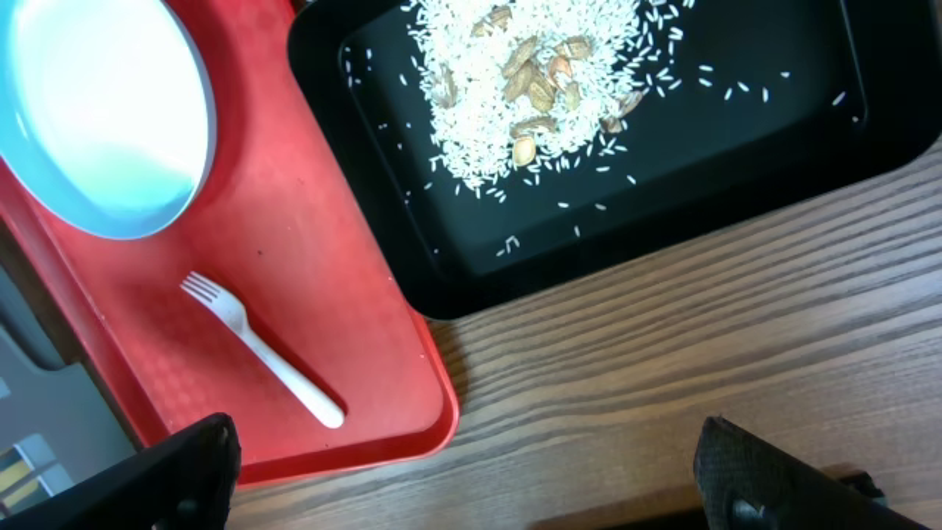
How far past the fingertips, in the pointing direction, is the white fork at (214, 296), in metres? Around 0.241 metres
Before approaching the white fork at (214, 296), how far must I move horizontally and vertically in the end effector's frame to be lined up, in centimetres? 19.1 centimetres to the left; 9.9 centimetres down
